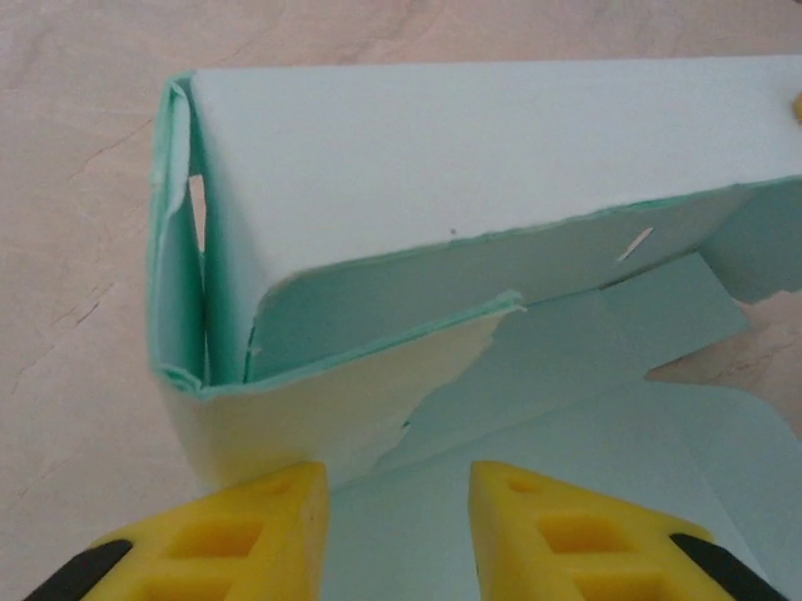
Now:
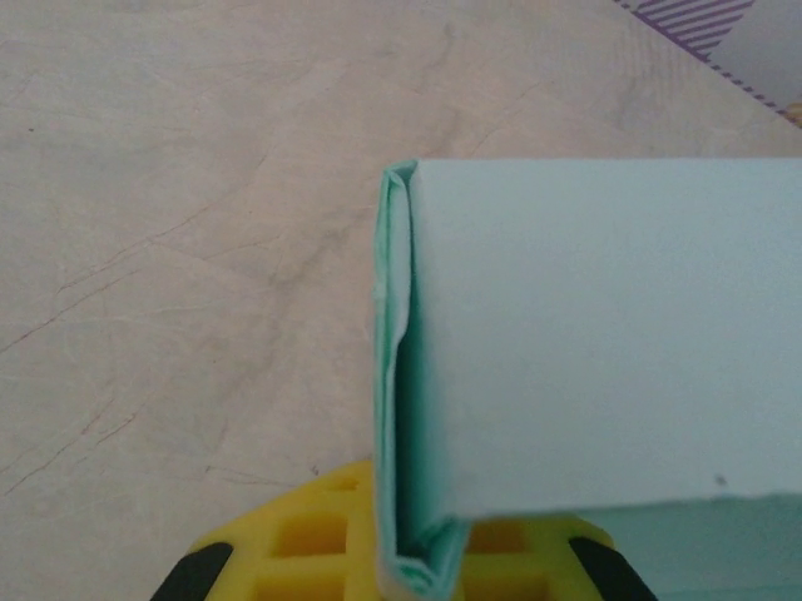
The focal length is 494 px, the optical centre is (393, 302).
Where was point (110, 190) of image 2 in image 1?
[178, 33]
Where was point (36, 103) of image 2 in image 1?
out of view
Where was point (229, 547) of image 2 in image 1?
on the gripper
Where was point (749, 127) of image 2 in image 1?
out of view
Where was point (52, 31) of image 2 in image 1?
out of view
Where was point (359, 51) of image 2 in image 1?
out of view
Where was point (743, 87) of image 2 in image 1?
out of view
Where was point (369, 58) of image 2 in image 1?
out of view
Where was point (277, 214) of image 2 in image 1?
[301, 46]
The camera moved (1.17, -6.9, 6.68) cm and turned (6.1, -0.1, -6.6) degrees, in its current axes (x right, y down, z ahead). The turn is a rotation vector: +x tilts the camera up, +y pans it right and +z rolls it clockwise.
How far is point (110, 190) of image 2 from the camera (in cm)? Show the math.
Match in image 1: (178, 33)
Lens distortion: small
Corrected for the turn = (178, 33) rotated by (-6.1, 0.1, 6.6) degrees = (218, 77)
Parallax in y = 77 - 190 = -113 px
Pixels from centre = 77 - 302 = -225 px
Depth = (focal length × move down - pixels from centre × move ahead) / parallax = (494 × (-6.9) - (-225) × 6.68) / (-113) = (-3408.6 - (-1503)) / (-113) = -1905.6 / (-113) = 16.9 cm
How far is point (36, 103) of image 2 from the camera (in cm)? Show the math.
Match in image 1: out of view, so can't triangulate
Depth by eye ≈ 17.4 cm
